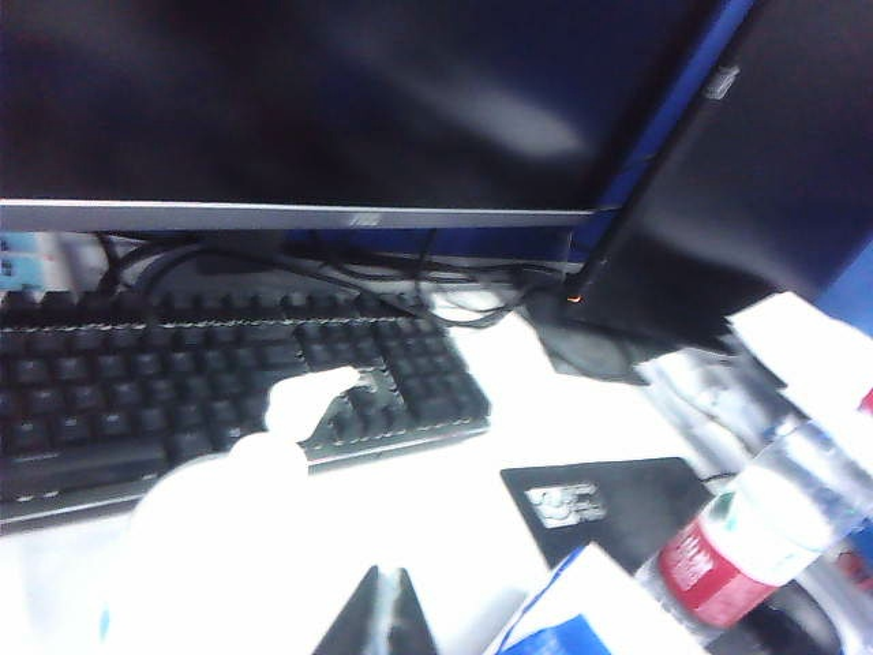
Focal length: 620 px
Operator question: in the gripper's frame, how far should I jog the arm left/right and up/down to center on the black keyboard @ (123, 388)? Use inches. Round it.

left: 7 in; down: 5 in

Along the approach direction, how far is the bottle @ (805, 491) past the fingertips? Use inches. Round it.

roughly 8 in

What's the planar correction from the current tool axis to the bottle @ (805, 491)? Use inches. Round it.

right: 8 in; down: 7 in

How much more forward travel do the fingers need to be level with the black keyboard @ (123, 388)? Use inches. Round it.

roughly 9 in

